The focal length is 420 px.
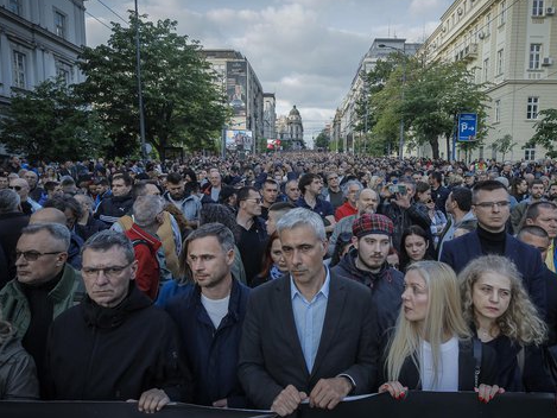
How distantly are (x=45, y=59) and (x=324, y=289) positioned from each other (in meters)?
38.5

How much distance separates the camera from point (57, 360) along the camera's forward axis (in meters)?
2.47

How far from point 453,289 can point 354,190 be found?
4.81 m

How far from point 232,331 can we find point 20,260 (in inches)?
59.3

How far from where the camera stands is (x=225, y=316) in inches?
108

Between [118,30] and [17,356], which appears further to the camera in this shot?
[118,30]

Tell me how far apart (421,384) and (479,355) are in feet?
1.22

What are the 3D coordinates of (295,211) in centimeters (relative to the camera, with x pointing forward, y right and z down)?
(266, 11, 2)

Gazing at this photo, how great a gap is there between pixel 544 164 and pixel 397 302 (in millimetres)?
22426

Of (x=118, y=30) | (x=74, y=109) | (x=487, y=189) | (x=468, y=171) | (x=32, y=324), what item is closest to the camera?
(x=32, y=324)

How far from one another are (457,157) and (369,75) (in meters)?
15.3

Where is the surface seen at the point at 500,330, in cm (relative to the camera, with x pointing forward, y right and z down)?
(241, 135, 74)

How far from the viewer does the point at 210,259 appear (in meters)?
2.78

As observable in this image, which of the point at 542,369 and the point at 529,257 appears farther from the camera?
the point at 529,257

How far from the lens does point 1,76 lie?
2885cm

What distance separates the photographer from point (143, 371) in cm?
241

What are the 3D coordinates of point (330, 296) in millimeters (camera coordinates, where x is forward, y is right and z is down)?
(2485, 319, 526)

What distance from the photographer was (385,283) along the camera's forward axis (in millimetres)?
3195

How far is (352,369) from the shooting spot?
2335 millimetres

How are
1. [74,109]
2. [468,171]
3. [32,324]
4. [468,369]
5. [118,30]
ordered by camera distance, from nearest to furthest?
1. [468,369]
2. [32,324]
3. [468,171]
4. [74,109]
5. [118,30]

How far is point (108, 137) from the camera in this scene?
29.2 m

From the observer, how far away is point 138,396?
2.44m

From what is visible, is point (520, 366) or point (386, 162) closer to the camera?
point (520, 366)
